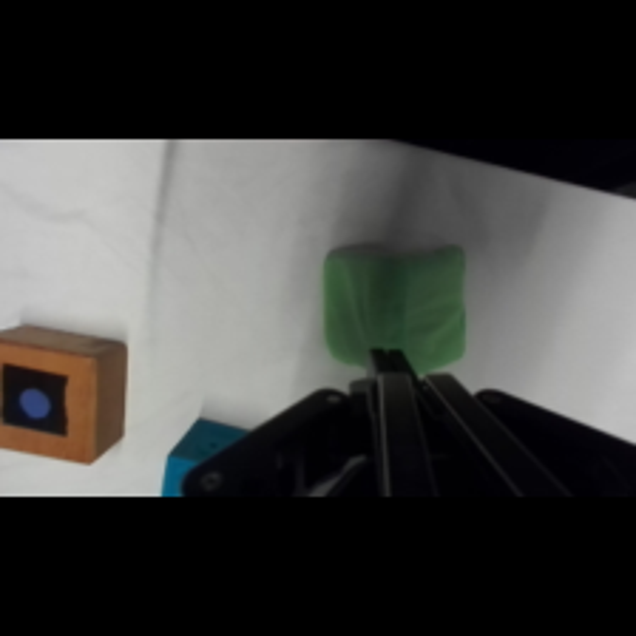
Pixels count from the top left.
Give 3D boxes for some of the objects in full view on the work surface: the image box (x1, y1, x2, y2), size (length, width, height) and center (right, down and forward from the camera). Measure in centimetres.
green cloth: [324, 247, 466, 375]; [9.3, 8.0, 4.2]; [5.1, -0.7, 23.4] cm

